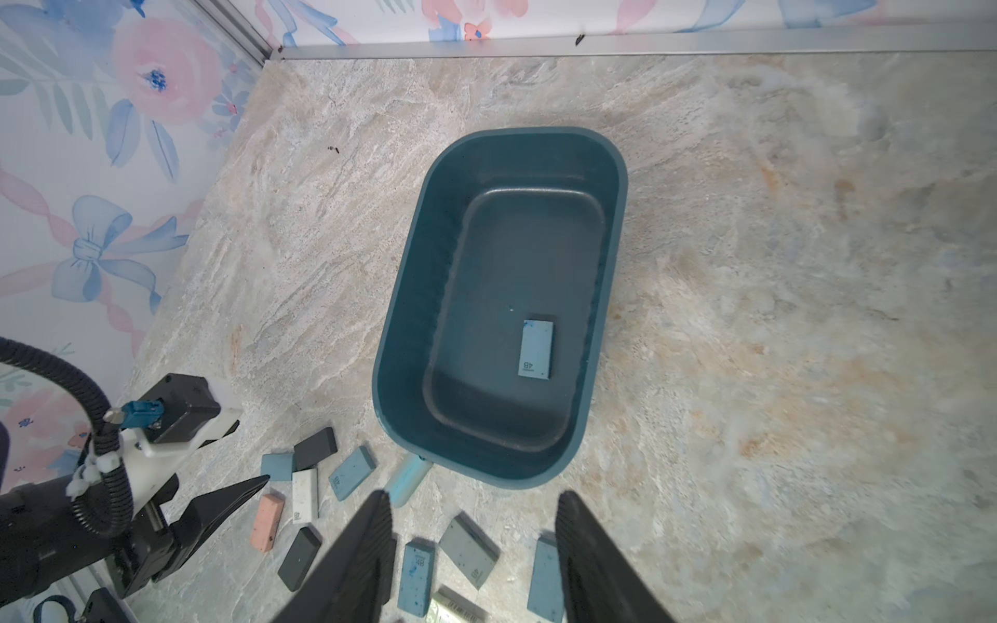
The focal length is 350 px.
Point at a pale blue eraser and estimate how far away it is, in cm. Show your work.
Location: (358, 465)
Endpoints: (333, 491), (370, 454)
Span in pixels = √((370 - 333)² + (491 - 454)²) = 52 px
Actual span ≈ 4.9 cm
Depth = focal length · actual span / span in pixels = 350 · 4.9 / 52 = 33.0 cm
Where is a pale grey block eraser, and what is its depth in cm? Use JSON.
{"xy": [538, 329], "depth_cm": 28.9}
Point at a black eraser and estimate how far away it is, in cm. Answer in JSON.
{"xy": [296, 565], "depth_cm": 32.8}
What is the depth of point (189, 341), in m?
0.476
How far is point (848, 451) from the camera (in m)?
0.217
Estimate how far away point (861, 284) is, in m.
0.232
